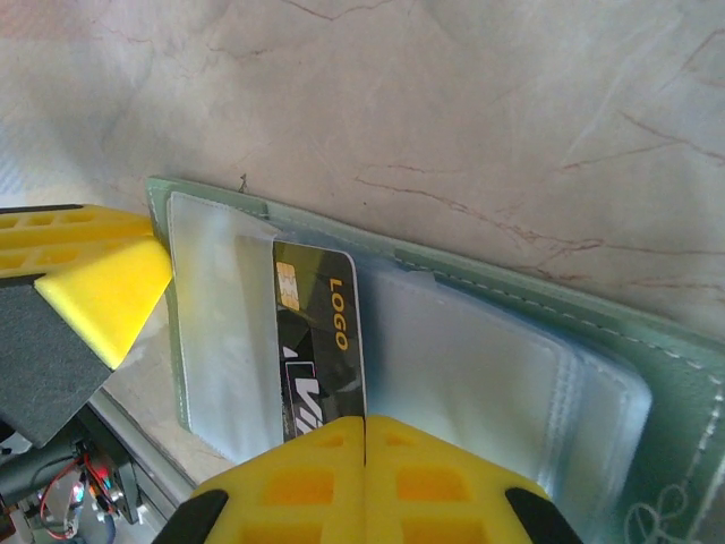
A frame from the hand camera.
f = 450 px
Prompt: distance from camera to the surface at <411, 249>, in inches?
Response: 3.6 in

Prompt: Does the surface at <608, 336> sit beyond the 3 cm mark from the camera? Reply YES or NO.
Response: YES

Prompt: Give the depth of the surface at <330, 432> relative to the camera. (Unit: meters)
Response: 0.082 m

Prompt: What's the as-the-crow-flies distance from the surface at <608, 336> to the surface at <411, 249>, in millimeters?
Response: 39 mm

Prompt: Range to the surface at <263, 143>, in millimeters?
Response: 112 mm

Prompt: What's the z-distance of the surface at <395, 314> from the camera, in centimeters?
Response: 9.0 cm

